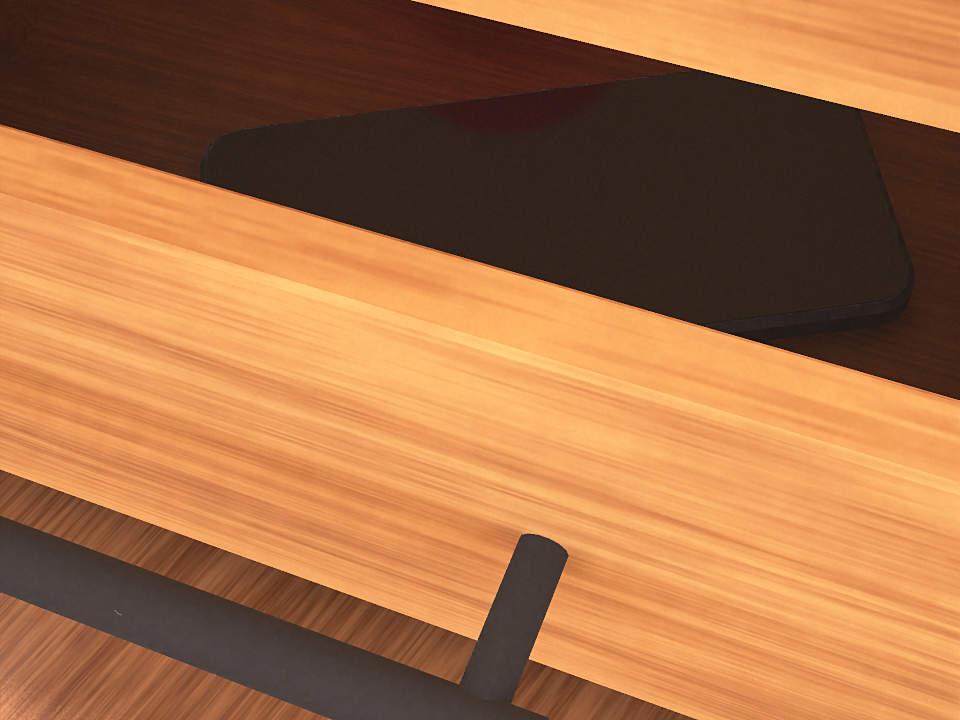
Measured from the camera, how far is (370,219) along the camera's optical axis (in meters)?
0.303

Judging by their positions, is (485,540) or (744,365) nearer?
(744,365)

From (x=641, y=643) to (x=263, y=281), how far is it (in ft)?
0.312

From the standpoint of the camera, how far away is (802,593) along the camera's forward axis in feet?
0.626

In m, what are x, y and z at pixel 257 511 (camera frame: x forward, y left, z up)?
(0.248, 0.039, -0.027)

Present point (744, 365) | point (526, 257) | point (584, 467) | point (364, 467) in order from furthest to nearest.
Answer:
point (526, 257) > point (364, 467) > point (584, 467) > point (744, 365)

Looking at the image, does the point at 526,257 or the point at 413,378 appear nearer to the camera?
the point at 413,378

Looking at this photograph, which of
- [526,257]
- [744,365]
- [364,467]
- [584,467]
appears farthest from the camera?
[526,257]

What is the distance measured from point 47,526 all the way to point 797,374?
19.3cm

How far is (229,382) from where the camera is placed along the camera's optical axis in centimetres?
20.6

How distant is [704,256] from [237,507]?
11.1 centimetres

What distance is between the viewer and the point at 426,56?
1.111 feet

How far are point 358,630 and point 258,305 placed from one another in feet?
0.394

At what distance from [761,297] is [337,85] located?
11.7 centimetres

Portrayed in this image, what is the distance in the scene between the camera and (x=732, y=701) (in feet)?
0.775

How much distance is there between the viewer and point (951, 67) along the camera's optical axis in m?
0.146

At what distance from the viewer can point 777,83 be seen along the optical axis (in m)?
0.158

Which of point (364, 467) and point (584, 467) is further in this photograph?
point (364, 467)

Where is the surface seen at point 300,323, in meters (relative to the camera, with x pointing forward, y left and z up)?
(0.181, 0.023, 0.005)

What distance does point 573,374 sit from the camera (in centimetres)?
16.6

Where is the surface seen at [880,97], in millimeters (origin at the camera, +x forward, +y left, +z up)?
(154, -44, 29)

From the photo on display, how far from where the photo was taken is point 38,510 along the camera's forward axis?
303mm

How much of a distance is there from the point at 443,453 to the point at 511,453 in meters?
0.013
